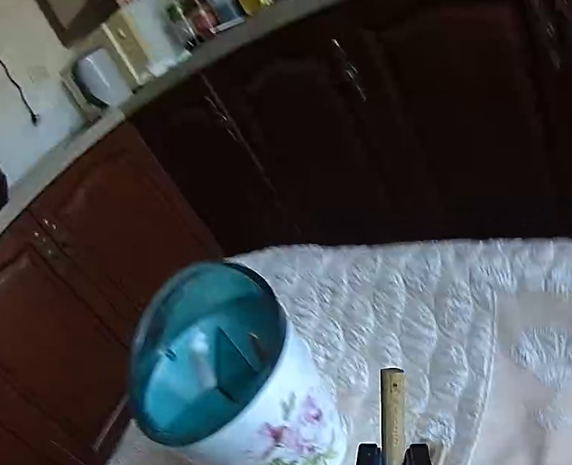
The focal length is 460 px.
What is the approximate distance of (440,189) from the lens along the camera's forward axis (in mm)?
922

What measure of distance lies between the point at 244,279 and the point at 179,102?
98.3 centimetres

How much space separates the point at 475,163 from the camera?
83.6 centimetres

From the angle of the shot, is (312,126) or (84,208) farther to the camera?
(84,208)

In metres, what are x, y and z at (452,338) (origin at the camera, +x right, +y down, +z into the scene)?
(0.110, 0.069, 0.282)

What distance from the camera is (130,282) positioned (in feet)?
4.162

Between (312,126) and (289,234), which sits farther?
(289,234)

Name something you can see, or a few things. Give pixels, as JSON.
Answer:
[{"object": "single chopstick", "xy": [393, 411]}]

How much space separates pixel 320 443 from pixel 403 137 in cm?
74.6

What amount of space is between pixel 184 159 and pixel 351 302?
104.0 cm

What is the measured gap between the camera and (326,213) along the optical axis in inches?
45.27

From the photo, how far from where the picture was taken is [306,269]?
39.0 cm

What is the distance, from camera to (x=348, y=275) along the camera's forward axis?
1.179 ft

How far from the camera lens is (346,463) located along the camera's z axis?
0.272 metres

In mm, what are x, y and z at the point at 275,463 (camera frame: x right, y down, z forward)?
(-10, 128, 234)

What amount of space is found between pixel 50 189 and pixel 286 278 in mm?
976

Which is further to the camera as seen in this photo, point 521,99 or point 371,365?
point 521,99

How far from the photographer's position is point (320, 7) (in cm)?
79.5
